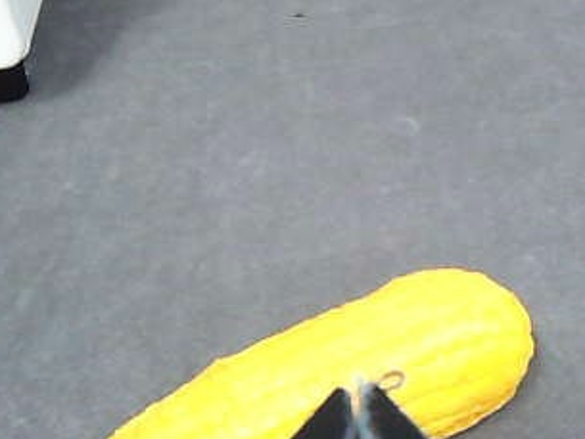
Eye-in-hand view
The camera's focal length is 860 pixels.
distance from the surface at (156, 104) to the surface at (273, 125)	0.062 metres
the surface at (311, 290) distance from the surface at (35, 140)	0.169 metres
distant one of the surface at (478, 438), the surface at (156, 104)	the surface at (156, 104)
